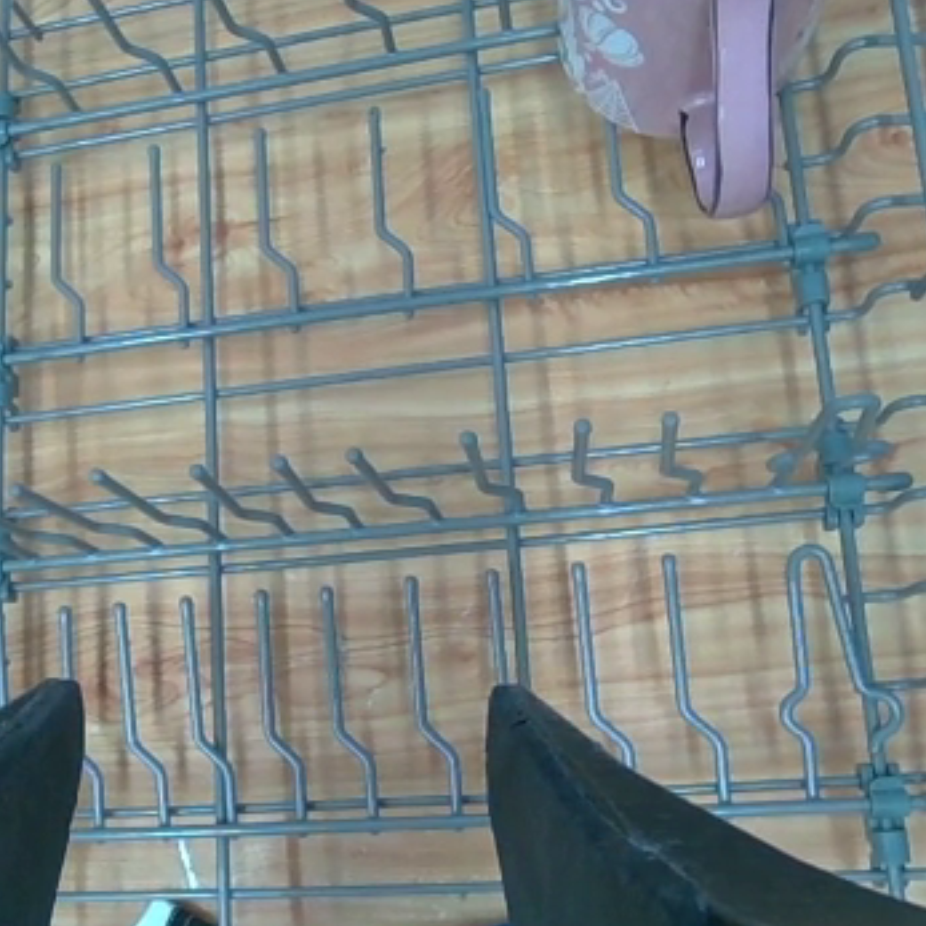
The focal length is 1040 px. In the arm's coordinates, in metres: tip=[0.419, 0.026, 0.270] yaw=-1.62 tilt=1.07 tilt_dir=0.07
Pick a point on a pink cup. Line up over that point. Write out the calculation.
Pink cup: pixel (681, 33)
Going straight down, the gripper lands at: (451, 750)
Gap right in the picture ≈ 0.084 m
Gap up in the picture ≈ 0.203 m
Picture right, in the arm's axes = (cos(yaw), sin(yaw)) = (cos(-1.62), sin(-1.62)) = (-0.049, -0.999)
Picture up, in the arm's axes = (-sin(yaw), cos(yaw)) = (0.999, -0.049)
Move = gap right × picture right + gap up × picture up = 0.084 × (-0.049, -0.999) + 0.203 × (0.999, -0.049) = (0.199, -0.094) m
Goal = tip + move = (0.419, 0.026) + (0.199, -0.094) = (0.618, -0.068) m
Distance to move = √(0.199² + (-0.094)²) = 0.220 m
Lined up before moving (within 0.02 m)? 0.220 ≥ 0.02, so no
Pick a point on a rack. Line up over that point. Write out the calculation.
Rack: pixel (129, 369)
Going straight down, the gripper lands at: (451, 750)
Gap right in the picture ≈ -0.133 m
Gap up in the picture ≈ 0.162 m
Picture right, in the arm's axes = (cos(yaw), sin(yaw)) = (cos(-1.62), sin(-1.62)) = (-0.049, -0.999)
Picture up, in the arm's axes = (-sin(yaw), cos(yaw)) = (0.999, -0.049)
Move = gap right × picture right + gap up × picture up = -0.133 × (-0.049, -0.999) + 0.162 × (0.999, -0.049) = (0.168, 0.125) m
Goal = tip + move = (0.419, 0.026) + (0.168, 0.125) = (0.587, 0.151) m
Distance to move = √(0.168² + 0.125²) = 0.209 m
Lined up before moving (within 0.02 m)? 0.209 ≥ 0.02, so no
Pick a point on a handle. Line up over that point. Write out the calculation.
Handle: pixel (727, 126)
Going straight down, the gripper lands at: (451, 750)
Gap right in the picture ≈ 0.095 m
Gap up in the picture ≈ 0.176 m
Picture right, in the arm's axes = (cos(yaw), sin(yaw)) = (cos(-1.62), sin(-1.62)) = (-0.049, -0.999)
Picture up, in the arm's axes = (-sin(yaw), cos(yaw)) = (0.999, -0.049)
Move = gap right × picture right + gap up × picture up = 0.095 × (-0.049, -0.999) + 0.176 × (0.999, -0.049) = (0.171, -0.104) m
Goal = tip + move = (0.419, 0.026) + (0.171, -0.104) = (0.590, -0.078) m
Distance to move = √(0.171² + (-0.104)²) = 0.200 m
Lined up before moving (within 0.02 m)? 0.200 ≥ 0.02, so no
